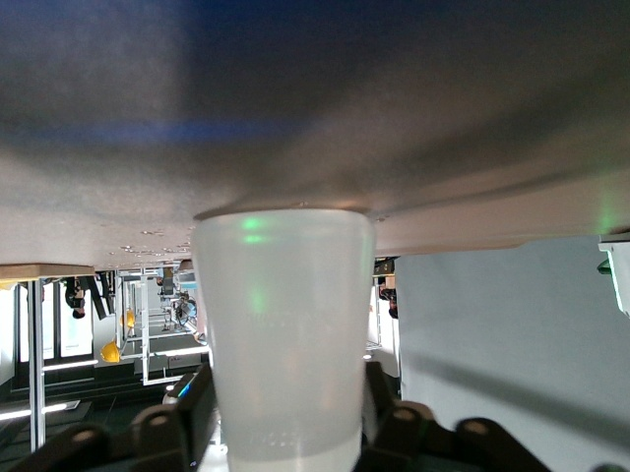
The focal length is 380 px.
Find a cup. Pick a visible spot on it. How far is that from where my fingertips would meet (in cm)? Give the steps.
Where the fingertips would meet: pixel (292, 376), depth ≈ 16.4 cm
Cup: pixel (283, 274), depth ≈ 11.5 cm
Ahead = object depth - fingertip depth = 11.5 - 16.4 = -4.9 cm
Right of the fingertips ≈ 0.0 cm
Down from the fingertips ≈ -4.9 cm
Distance = √(ahead² + right² + down²) = √((-4.9)² + 0.0² + (-4.9)²) = 6.9 cm
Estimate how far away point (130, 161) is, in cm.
6.9
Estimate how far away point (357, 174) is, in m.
0.09
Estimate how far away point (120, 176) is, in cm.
7.8
